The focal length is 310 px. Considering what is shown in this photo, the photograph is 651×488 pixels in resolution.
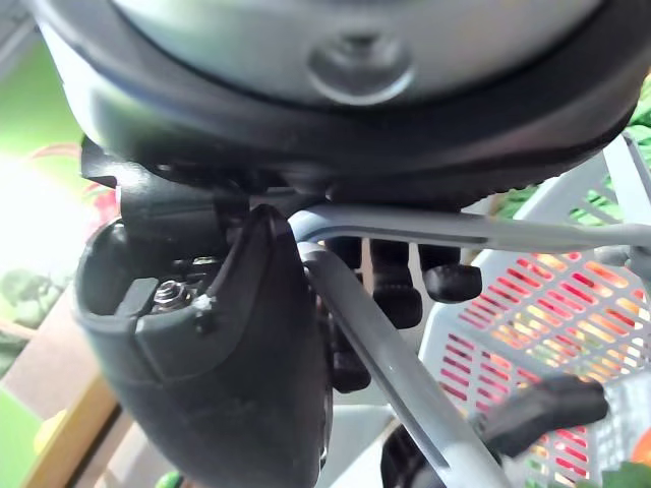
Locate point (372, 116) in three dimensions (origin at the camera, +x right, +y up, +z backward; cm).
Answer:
(0.7, 2.3, -5.3)

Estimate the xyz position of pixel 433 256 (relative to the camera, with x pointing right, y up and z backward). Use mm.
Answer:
(42, -3, -127)

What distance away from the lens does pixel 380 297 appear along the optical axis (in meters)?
0.123

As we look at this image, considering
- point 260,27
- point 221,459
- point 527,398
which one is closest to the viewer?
point 260,27

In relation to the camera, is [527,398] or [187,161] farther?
[527,398]

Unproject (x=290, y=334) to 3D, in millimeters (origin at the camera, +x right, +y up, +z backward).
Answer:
(-9, -19, -68)

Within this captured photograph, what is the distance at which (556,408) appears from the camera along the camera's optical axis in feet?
0.403

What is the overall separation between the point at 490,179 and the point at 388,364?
5.3 cm

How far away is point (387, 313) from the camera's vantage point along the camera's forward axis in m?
0.123

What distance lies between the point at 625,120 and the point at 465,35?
1.76 inches

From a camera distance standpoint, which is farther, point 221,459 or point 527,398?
point 527,398

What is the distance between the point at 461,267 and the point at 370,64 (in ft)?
0.325

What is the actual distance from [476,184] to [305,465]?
0.078 m

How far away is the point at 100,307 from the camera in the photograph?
5.3cm

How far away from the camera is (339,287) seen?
0.088 metres

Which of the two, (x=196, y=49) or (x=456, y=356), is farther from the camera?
(x=456, y=356)

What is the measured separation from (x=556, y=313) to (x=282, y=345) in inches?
12.82

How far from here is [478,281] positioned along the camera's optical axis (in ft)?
0.412

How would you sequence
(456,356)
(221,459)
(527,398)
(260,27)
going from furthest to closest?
(456,356) > (527,398) > (221,459) > (260,27)

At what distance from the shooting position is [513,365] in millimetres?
298

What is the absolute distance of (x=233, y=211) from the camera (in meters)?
0.060

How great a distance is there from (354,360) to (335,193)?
6.5cm

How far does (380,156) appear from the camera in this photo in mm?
56
